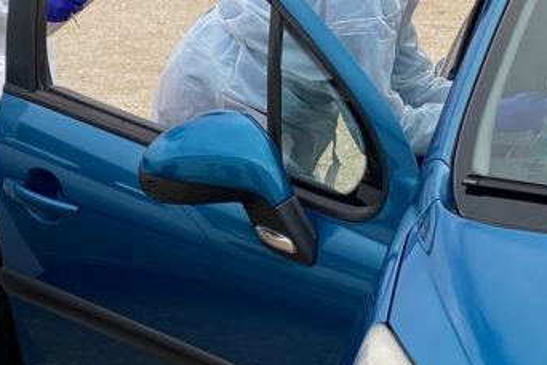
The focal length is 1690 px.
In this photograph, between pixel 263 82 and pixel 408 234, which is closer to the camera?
pixel 408 234

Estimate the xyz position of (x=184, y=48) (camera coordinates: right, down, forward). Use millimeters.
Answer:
(-197, -297, 3761)

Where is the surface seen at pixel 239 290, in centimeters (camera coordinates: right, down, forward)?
(-6, 20, 315)

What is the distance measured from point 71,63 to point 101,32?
1478 millimetres

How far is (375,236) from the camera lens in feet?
9.80

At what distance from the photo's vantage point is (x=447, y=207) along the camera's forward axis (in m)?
2.52

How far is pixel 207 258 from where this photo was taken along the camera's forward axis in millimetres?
3184

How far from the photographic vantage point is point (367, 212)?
3014 millimetres

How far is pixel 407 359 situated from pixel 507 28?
0.85 m

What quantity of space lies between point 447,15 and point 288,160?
1010cm

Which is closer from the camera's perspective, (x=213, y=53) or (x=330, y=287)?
(x=330, y=287)

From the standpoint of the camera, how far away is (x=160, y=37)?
38.5ft

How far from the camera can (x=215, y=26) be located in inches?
146

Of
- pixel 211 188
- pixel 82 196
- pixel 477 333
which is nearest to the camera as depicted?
pixel 477 333

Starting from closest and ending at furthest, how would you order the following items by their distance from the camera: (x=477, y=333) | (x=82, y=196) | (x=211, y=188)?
1. (x=477, y=333)
2. (x=211, y=188)
3. (x=82, y=196)

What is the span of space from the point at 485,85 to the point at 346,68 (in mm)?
348

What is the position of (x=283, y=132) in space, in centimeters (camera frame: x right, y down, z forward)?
(2, -10, 319)

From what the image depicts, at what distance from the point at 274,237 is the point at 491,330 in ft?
2.87

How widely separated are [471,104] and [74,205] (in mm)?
964

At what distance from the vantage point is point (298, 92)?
10.4ft

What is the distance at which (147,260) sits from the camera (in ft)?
10.8

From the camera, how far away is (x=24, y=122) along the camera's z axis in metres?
3.49
